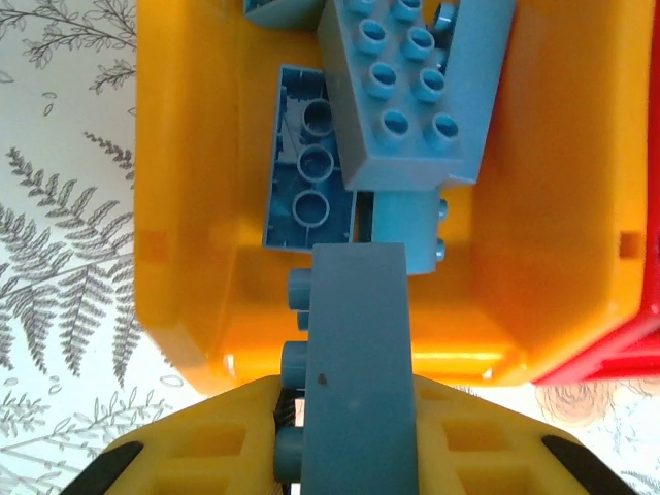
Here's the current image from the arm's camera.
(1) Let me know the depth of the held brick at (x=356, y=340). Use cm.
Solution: about 7.4 cm
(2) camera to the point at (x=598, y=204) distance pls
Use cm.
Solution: about 10.2 cm
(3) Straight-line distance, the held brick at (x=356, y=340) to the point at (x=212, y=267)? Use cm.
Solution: about 6.4 cm
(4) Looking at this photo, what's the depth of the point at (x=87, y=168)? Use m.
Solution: about 0.158 m
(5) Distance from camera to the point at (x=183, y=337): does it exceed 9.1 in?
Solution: nope
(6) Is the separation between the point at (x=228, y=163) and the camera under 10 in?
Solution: yep
